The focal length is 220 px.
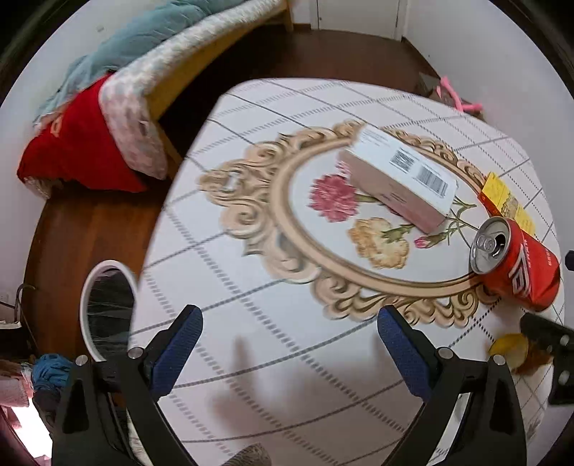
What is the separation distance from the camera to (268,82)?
0.859ft

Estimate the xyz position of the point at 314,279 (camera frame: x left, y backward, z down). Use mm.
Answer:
(-19, -160, 27)

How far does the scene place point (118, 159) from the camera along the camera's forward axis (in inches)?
19.46

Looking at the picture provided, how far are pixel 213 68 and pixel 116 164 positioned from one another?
113.4cm

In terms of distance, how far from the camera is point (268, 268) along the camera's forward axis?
16.6cm

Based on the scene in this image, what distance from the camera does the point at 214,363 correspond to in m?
0.143

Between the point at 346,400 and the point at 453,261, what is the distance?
144 millimetres

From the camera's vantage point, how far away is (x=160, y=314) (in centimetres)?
15.9

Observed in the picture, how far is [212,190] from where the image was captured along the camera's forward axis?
0.197m

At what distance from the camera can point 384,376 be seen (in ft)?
0.423

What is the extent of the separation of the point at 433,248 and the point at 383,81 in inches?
50.46

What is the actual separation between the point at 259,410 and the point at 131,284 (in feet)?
1.163

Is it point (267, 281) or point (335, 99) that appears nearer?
point (267, 281)

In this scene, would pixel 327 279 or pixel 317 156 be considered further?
pixel 317 156

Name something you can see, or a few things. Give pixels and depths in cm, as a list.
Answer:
- white-rimmed bin (108, 308): 41.2 cm
- white box (398, 176): 14.7 cm

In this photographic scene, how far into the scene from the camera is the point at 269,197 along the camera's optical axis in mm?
188

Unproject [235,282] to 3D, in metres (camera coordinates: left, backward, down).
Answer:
(0.041, -0.164, 0.030)
